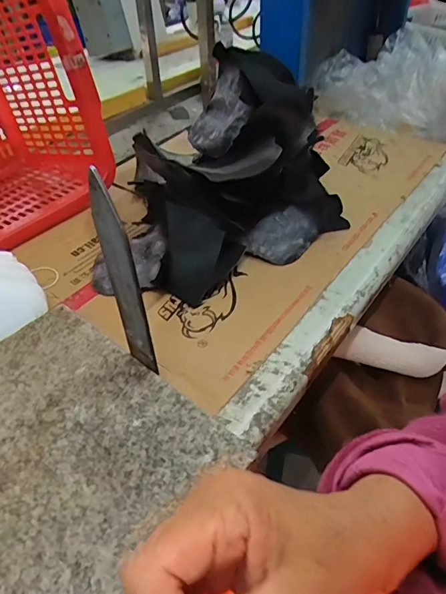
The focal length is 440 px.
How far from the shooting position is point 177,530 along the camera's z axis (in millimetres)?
163

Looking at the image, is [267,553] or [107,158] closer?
[267,553]

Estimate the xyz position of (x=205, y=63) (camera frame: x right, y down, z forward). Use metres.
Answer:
(-0.039, -0.509, 0.954)

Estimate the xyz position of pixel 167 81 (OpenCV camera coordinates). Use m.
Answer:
(-0.134, -0.525, 1.068)

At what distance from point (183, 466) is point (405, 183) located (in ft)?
1.944

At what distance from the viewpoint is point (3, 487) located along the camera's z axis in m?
0.364

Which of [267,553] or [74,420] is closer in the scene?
[267,553]

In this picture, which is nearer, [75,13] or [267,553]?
[267,553]

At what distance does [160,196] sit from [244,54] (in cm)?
26.1

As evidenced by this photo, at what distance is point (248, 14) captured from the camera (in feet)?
3.921

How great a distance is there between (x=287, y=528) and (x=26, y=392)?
0.342 meters

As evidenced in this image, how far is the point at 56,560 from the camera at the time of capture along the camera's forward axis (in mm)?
324

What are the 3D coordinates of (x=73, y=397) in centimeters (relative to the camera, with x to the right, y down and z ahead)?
(-14.5, 9.8, 42.7)

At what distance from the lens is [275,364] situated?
48.8 cm

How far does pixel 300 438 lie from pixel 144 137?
551mm

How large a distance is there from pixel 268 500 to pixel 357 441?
112 millimetres

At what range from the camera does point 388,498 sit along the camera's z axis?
208 mm

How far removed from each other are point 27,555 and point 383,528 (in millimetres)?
273

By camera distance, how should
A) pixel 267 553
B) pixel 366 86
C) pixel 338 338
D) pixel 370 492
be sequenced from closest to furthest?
pixel 267 553 → pixel 370 492 → pixel 338 338 → pixel 366 86

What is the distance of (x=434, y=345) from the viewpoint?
2.087ft

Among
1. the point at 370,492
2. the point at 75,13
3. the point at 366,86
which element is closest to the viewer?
the point at 370,492

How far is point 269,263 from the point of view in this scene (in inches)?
24.03

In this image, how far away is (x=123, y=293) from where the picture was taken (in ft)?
1.305
